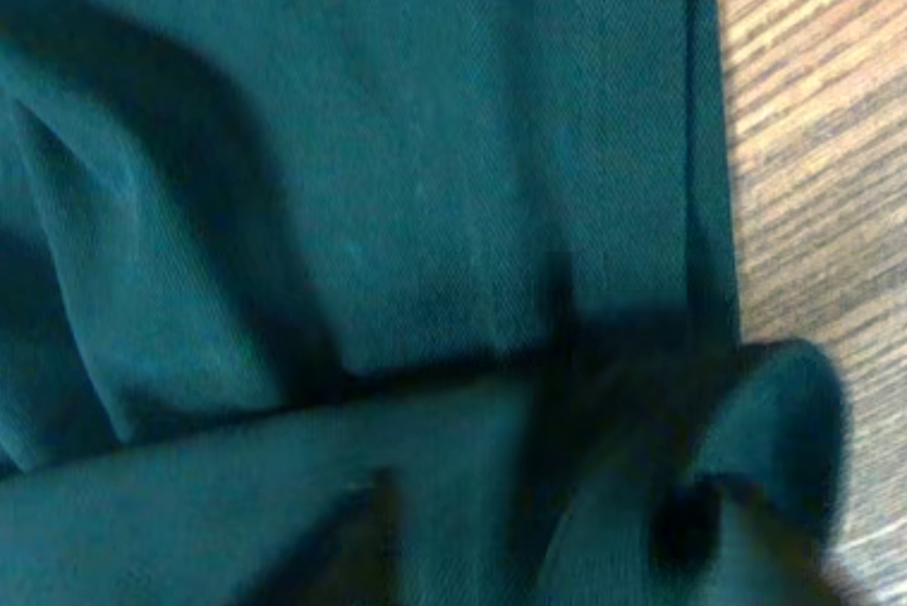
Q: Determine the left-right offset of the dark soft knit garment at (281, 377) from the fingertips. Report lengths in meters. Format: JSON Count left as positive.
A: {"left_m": 0.059}
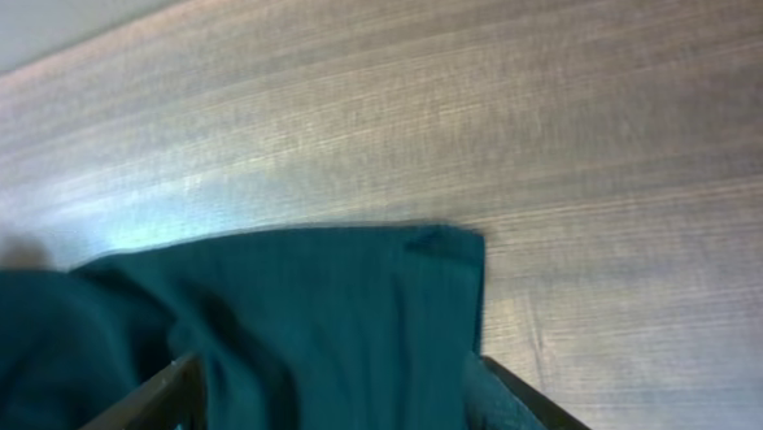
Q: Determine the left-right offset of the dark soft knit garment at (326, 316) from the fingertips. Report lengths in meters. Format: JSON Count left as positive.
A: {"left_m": 0.011}
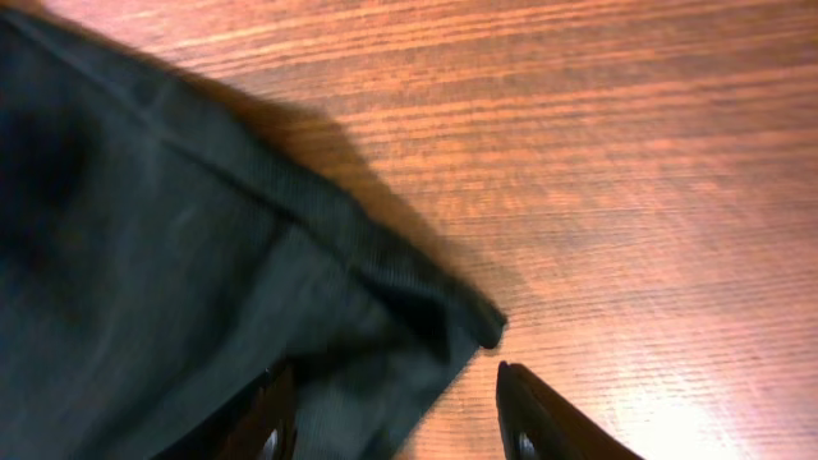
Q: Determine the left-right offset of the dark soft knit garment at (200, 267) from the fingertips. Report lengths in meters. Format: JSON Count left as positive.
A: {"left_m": 0.060}
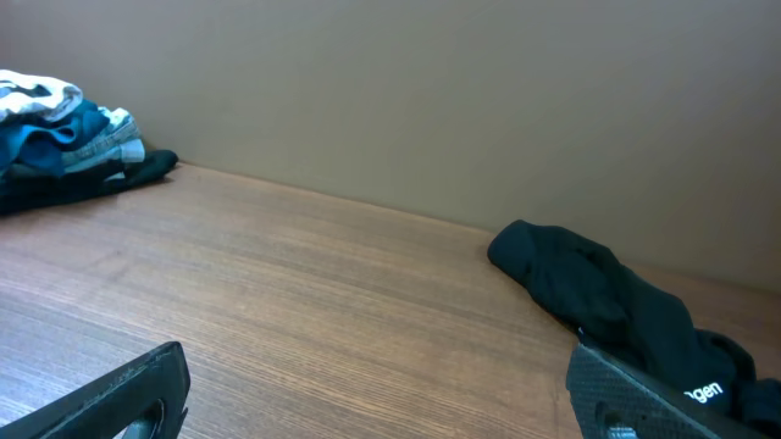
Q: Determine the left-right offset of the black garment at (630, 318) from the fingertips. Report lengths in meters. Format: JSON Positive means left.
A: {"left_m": -0.223}
